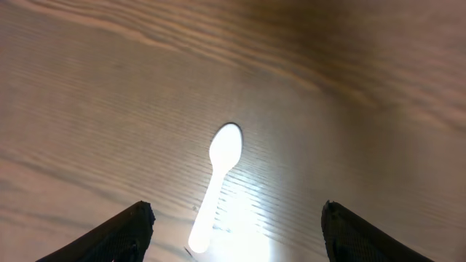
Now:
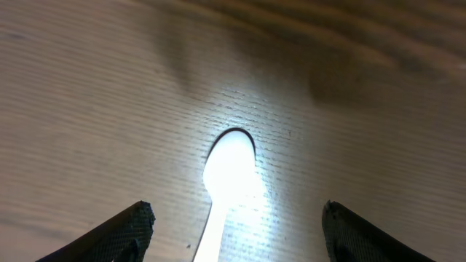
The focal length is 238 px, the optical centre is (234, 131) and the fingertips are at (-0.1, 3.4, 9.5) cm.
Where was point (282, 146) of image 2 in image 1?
[261, 136]
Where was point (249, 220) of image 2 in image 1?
[239, 188]
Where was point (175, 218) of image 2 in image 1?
[188, 184]
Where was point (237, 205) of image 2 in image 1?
[229, 176]
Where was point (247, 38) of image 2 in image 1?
[241, 72]
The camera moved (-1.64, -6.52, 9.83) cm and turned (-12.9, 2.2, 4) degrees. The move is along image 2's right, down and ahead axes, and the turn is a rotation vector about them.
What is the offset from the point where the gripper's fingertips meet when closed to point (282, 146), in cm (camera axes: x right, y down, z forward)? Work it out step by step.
In image 1: (261, 136)
Lens distortion: small
Corrected for the turn = (261, 136) rotated by (12.9, -2.2, -4) degrees = (251, 80)
Parallax in y = 80 - 146 = -66 px
Pixels from centre = 80 - 131 = -51 px
Depth = (focal length * move down - pixels from centre * move ahead) / parallax = (238 * (-6.52) - (-51) * 9.83) / (-66) = (-1551.76 - (-501.33)) / (-66) = -1050.43 / (-66) = 15.9 cm
Right of the camera = (x - centre x) * depth / focal length = (282 - 234) * 15.9 / 238 = 3.2 cm
Down from the camera = (y - centre y) * depth / focal length = (146 - 131) * 15.9 / 238 = 1.0 cm
From the fingertips = (right, down, depth) - fingertips = (3.2, 1.0, 15.9) - (-0.1, 3.4, 9.5) = (3.3, -2.4, 6.4) cm
Would closing now pinch that exact spot? no
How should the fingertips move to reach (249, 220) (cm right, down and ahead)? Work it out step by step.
In image 1: (239, 188)
Lens distortion: small
Corrected for the turn = (239, 188) rotated by (12.9, -2.2, -4) degrees = (232, 133)
Parallax in y = 133 - 220 = -87 px
Pixels from centre = 133 - 131 = 2 px
Depth = (focal length * move down - pixels from centre * move ahead) / parallax = (238 * (-6.52) - 2 * 9.83) / (-87) = (-1551.76 - 19.66) / (-87) = -1571.42 / (-87) = 18.1 cm
Right of the camera = (x - centre x) * depth / focal length = (249 - 234) * 18.1 / 238 = 1.1 cm
Down from the camera = (y - centre y) * depth / focal length = (220 - 131) * 18.1 / 238 = 6.8 cm
From the fingertips = (right, down, depth) - fingertips = (1.1, 6.8, 18.1) - (-0.1, 3.4, 9.5) = (1.2, 3.4, 8.6) cm
Would closing now pinch that exact spot? no
